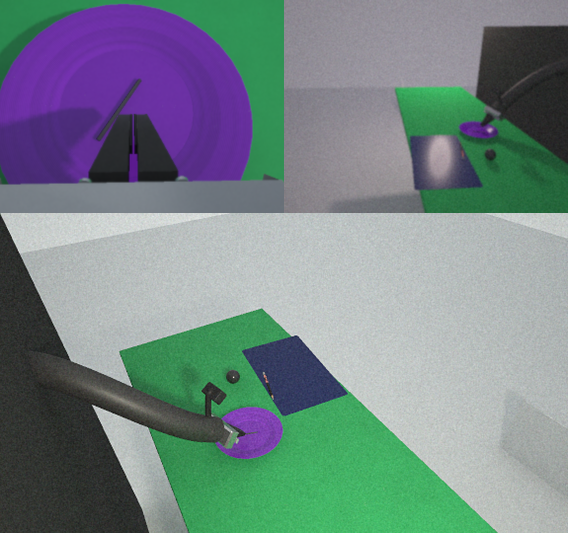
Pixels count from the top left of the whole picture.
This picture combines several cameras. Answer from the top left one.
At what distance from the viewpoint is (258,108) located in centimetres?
20.5

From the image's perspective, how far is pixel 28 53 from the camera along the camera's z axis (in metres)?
0.184

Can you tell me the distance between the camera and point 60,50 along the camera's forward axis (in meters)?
0.193

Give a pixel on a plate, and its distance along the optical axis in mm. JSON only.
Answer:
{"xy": [96, 80], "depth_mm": 196}

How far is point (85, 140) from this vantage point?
0.589 ft

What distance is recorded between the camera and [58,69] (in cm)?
19.1

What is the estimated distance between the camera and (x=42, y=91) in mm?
183

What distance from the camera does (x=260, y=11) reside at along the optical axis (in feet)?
0.797
